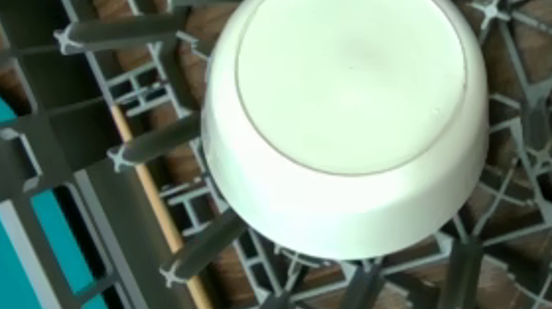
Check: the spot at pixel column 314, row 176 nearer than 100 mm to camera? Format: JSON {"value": false}
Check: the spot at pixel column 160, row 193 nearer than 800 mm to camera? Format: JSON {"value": true}
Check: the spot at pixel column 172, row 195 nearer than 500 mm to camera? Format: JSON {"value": true}
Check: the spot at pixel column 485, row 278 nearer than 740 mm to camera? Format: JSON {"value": true}
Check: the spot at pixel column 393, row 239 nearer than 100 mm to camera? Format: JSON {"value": false}
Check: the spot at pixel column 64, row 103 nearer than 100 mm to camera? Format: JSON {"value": false}
